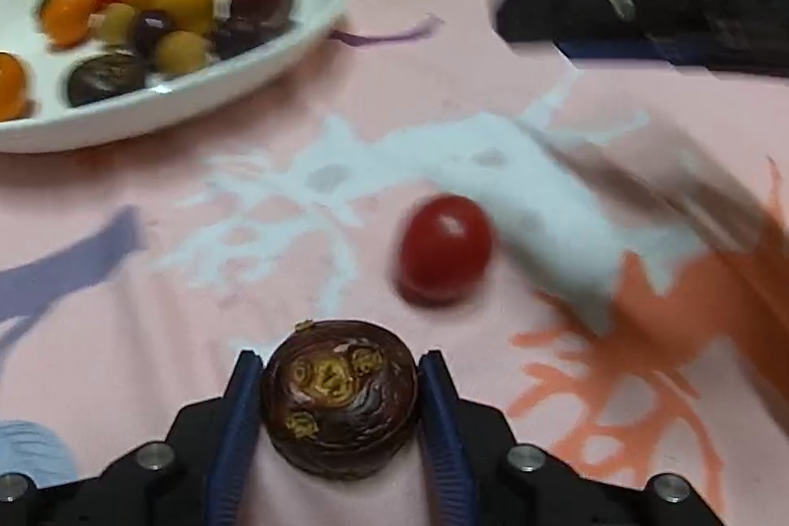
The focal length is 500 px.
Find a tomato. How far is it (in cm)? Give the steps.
Location: (444, 257)
Opposite edges: (435, 303), (456, 196)
Span in the image = √((456 − 435)² + (303 − 196)²) = 109 px
Actual span ≈ 3.2 cm
Depth = focal length × actual span / span in the image = 500 × 3.2 / 109 = 14.7 cm
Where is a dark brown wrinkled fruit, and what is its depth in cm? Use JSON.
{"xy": [340, 385], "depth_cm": 11.1}
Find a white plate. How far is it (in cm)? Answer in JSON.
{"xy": [6, 25], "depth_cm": 26.4}
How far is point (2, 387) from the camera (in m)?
0.126
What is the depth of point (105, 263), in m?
0.159
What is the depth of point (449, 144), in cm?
20.1
